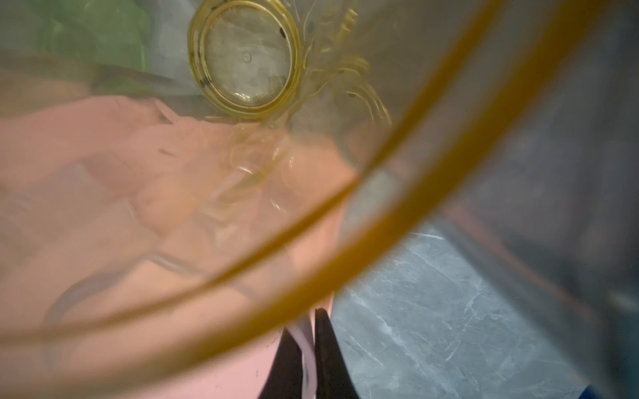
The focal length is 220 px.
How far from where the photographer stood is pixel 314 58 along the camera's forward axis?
0.134m

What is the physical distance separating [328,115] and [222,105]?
0.216 ft

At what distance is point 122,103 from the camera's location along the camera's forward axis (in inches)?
5.17

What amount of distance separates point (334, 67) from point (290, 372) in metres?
0.141

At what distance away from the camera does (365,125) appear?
0.485 ft

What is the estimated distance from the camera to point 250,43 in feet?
0.422

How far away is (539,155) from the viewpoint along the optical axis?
0.165 m

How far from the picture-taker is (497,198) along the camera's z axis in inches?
6.80

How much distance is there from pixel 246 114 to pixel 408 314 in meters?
0.206

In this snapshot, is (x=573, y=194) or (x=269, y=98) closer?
(x=269, y=98)

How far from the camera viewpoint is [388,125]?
14.9 cm

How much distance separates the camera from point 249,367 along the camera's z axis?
0.665 feet

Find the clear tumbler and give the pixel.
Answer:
[307, 348]

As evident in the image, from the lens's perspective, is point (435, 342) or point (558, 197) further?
point (435, 342)

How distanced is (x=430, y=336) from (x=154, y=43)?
30.1 centimetres

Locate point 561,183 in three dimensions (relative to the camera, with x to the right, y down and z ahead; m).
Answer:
(0.193, -0.008, 0.173)

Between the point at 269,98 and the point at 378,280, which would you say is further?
the point at 378,280

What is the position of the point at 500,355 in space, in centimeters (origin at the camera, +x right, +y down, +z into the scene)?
(19.3, 15.5, 23.0)
